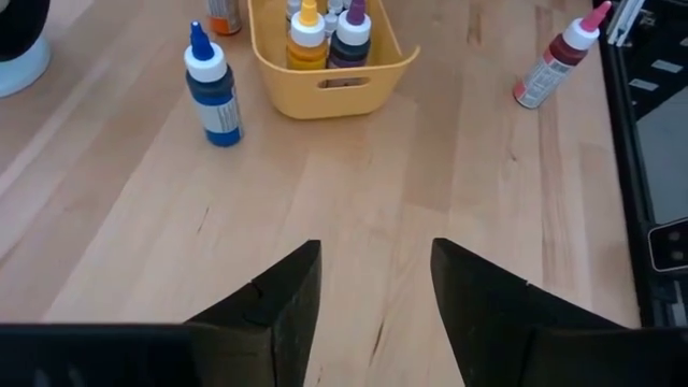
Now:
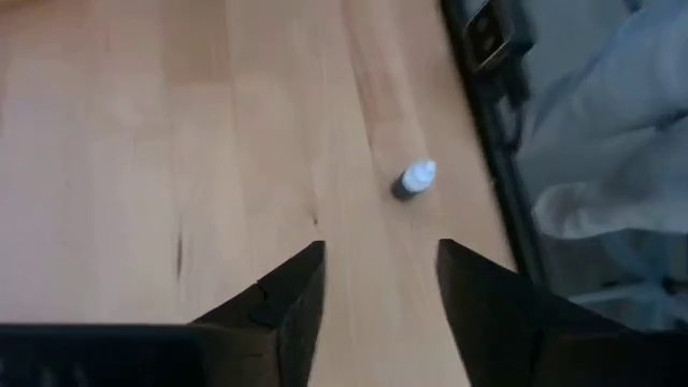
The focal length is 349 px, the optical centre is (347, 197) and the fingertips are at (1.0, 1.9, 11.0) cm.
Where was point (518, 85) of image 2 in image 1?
out of view
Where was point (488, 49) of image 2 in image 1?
[677, 260]
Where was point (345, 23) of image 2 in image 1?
[542, 193]
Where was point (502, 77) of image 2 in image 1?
[680, 287]
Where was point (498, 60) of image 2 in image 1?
[684, 272]
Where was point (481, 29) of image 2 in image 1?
[672, 239]
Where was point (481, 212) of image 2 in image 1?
out of view
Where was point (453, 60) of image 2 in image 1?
[629, 253]
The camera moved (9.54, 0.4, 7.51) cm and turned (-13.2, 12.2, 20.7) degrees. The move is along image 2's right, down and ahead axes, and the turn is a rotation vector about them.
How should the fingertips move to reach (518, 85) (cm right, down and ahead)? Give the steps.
Match in image 1: out of view, so can't triangulate
Depth ≈ 26.3 cm
Right of the camera = (x − centre x) × depth / focal length = (518 − 347) × 26.3 / 349 = 12.9 cm
Down from the camera = (y − centre y) × depth / focal length = (85 − 197) × 26.3 / 349 = -8.4 cm
Offset = (right, down, depth) − fingertips = (12.9, -8.4, 26.3) − (1.0, 1.9, 11.0) = (11.9, -10.3, 15.3) cm
Is that point where the fingertips would close? no
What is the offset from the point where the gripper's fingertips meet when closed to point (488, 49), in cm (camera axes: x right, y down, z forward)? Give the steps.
Match in image 1: (677, 260)
Lens distortion: small
Without the rotation = (677, 260) rotated by (13.2, -12.2, -20.7) degrees = (552, 85)
Shift in x = 552 − 488 = 64 px
Pixels from centre = 552 − 347 = 205 px
Depth = (focal length × move right − pixels from centre × move ahead) / shift = (349 × 9.54 − 205 × 7.51) / 64 = (3329.46 − 1539.55) / 64 = 1789.91 / 64 = 28.0 cm
Right of the camera = (x − centre x) × depth / focal length = (488 − 347) × 28.0 / 349 = 11.3 cm
Down from the camera = (y − centre y) × depth / focal length = (49 − 197) × 28.0 / 349 = -11.9 cm
Offset = (right, down, depth) − fingertips = (11.3, -11.9, 28.0) − (1.0, 1.9, 11.0) = (10.3, -13.8, 17.0) cm
Is that point where the fingertips would close? no
